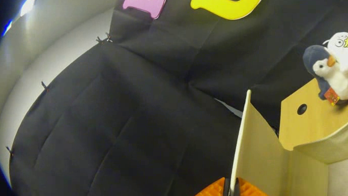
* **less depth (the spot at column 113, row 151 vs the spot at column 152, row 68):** The spot at column 113, row 151.
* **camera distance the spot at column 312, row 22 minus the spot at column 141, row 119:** -41.1 centimetres.
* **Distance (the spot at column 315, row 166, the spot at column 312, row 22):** 65.6 centimetres.
